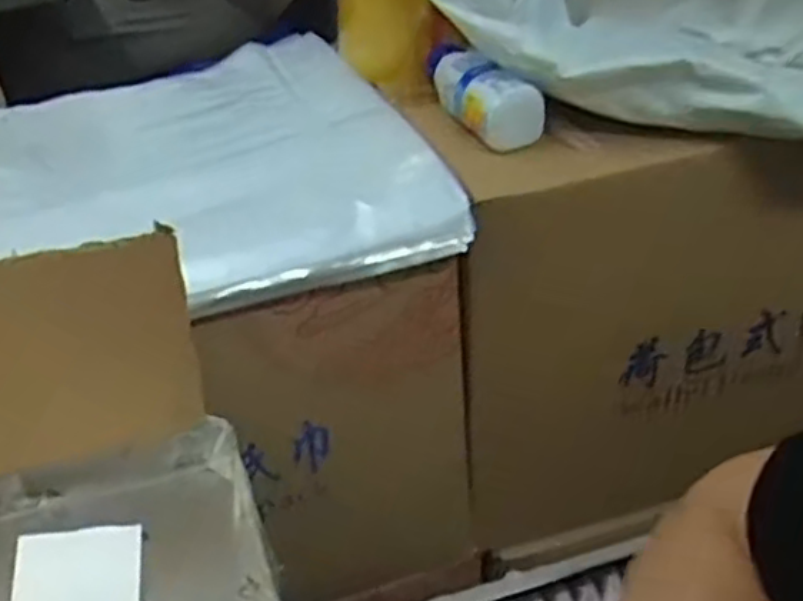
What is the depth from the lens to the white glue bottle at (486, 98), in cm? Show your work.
Edges: (427, 65), (542, 134)
Real span across the line of sight ≈ 10.3 cm
Apparent span = sqrt((542 - 427)^2 + (134 - 65)^2) = 134 px
Focal length ≈ 910 px
Distance = focal length * real span / apparent span = 910 * 10.3 / 134 = 69.9 cm
